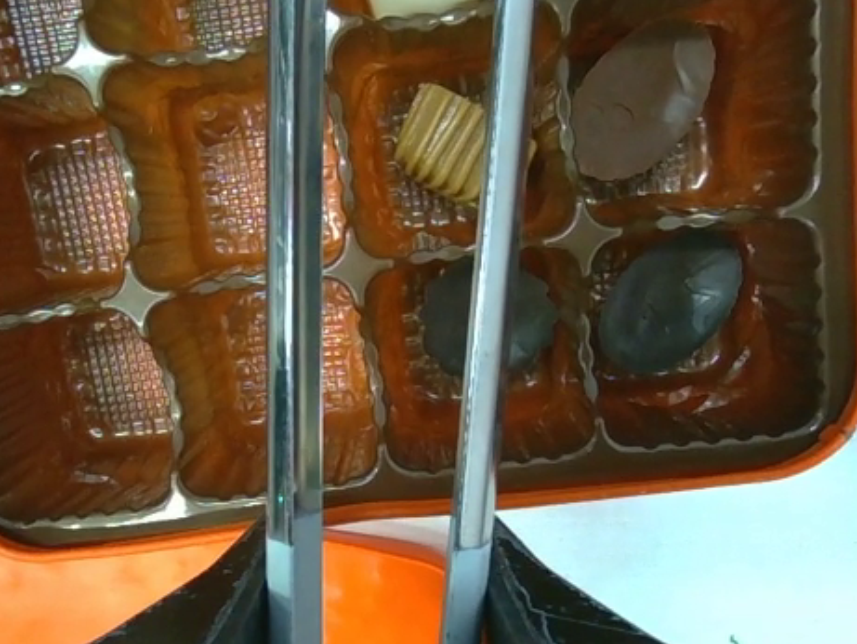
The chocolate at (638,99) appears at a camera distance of 16 cm.
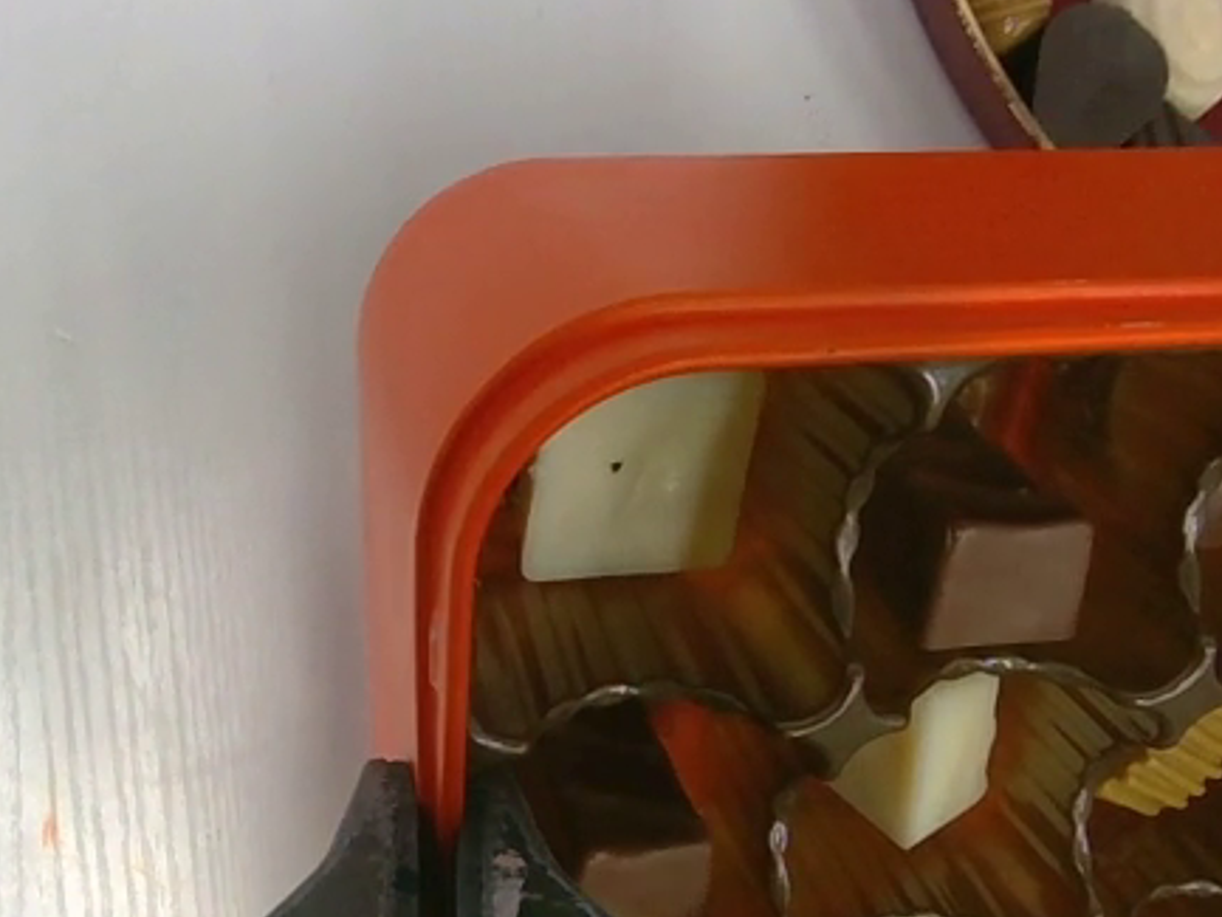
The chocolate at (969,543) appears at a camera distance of 15 cm.
